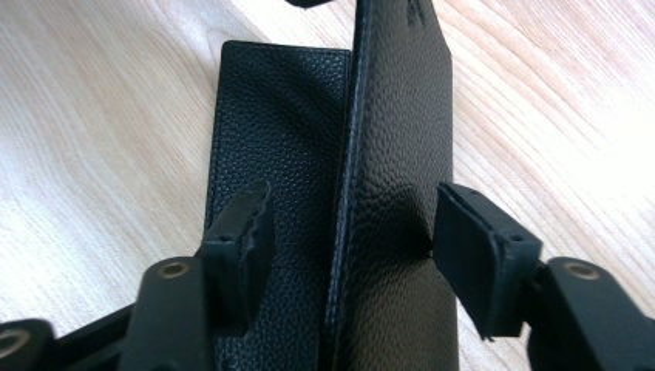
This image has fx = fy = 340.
Q1. Depth difference? point (147, 39) vs. point (434, 252).
A1. 2.1 in.

Q2. distance from camera to point (325, 215)?
A2. 5.2 in.

Q3. Of point (603, 198) and point (391, 251), which lies nearer to the camera?
A3. Point (391, 251).

Q4. So how far away from us is point (31, 105) in this picture?
A4. 5.5 in.

